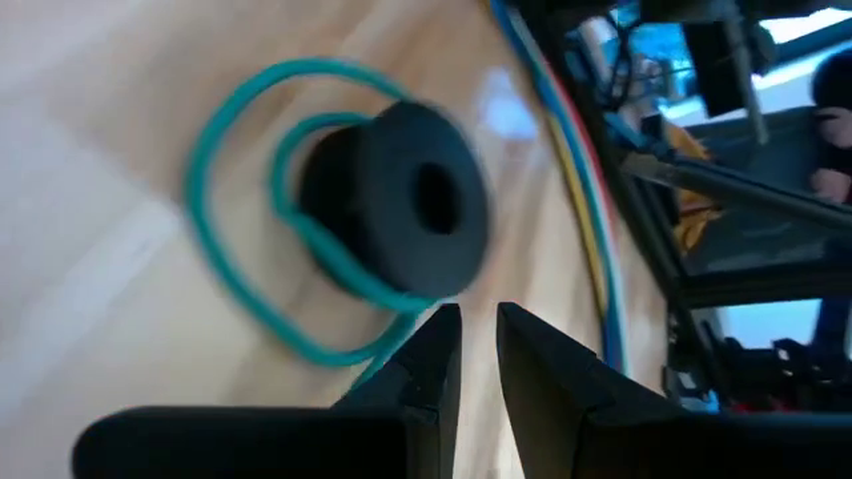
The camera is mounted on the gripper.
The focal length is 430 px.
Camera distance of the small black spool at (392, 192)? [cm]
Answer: 13 centimetres
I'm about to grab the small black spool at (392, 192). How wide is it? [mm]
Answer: 67 millimetres
